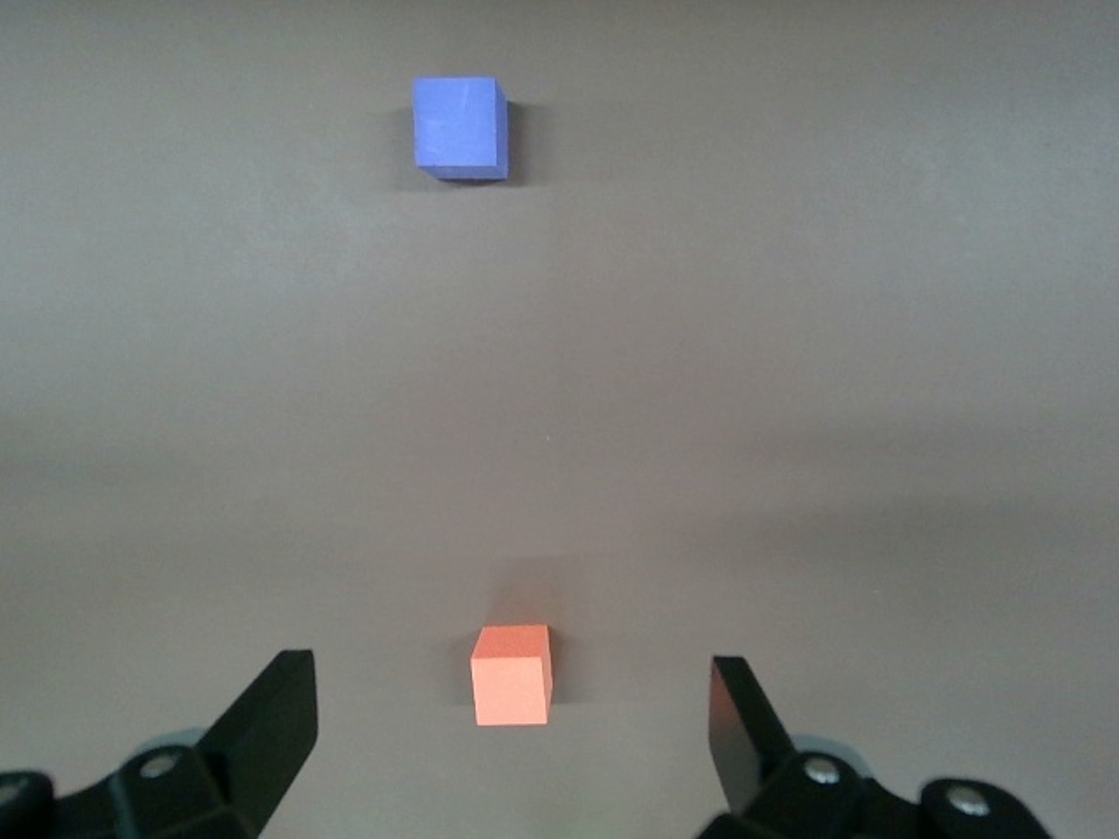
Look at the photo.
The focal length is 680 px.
Prompt: Would a line sliding down from the top of the photo reach the purple block at column 460, row 130 before the orange block at column 513, row 677?
Response: Yes.

Prompt: Measuring in pixels up from the bottom edge of the photo, is the orange block at column 513, row 677 at a greater height than the purple block at column 460, row 130?
Response: No.

